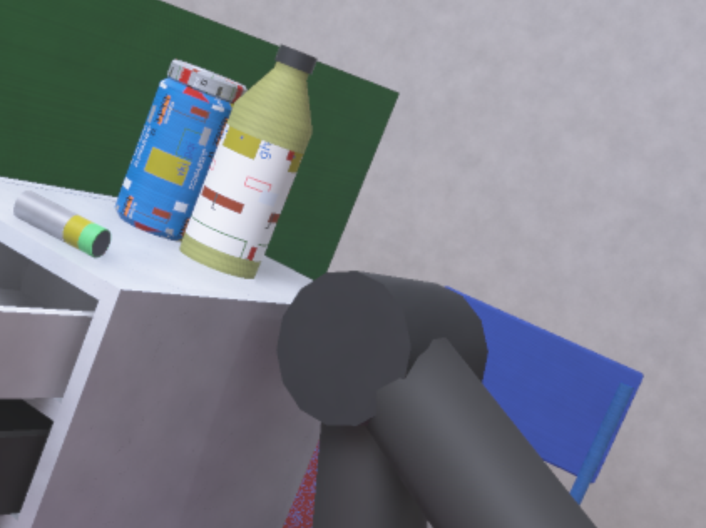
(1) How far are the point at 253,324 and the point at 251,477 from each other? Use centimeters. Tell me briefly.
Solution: Estimated: 15.2 cm.
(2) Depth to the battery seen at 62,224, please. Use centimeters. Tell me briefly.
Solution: 84.4 cm or so.
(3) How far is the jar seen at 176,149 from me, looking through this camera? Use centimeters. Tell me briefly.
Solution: 99.4 cm, roughly.
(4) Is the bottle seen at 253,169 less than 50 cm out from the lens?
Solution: No
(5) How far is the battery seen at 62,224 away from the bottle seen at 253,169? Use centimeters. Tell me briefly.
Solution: roughly 17.0 cm
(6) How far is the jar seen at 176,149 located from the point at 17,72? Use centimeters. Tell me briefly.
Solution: approx 53.8 cm
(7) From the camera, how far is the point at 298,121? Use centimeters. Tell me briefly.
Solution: Close to 96.4 cm.
